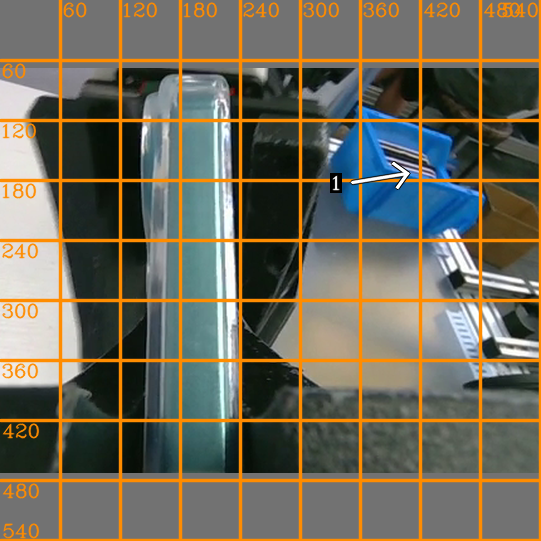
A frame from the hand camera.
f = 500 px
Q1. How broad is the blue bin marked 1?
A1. 0.26 meters

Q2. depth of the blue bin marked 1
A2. 0.76 meters

